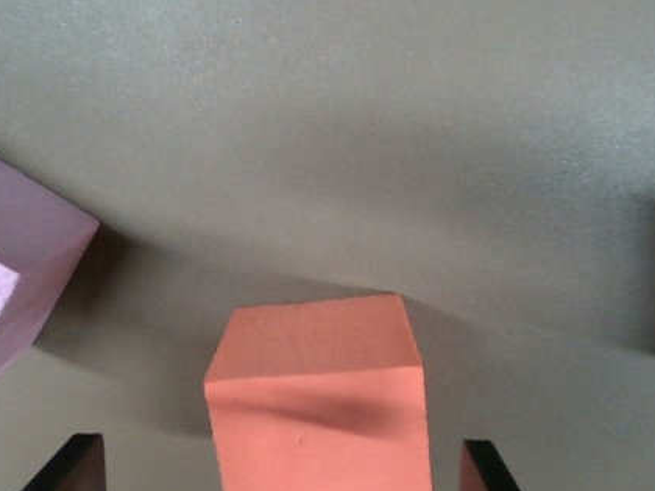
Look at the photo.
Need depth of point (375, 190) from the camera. Around 217 millimetres.
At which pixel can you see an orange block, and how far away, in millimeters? (317, 446), 177 millimetres
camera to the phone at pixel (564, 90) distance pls I don't see the phone anywhere in the frame.
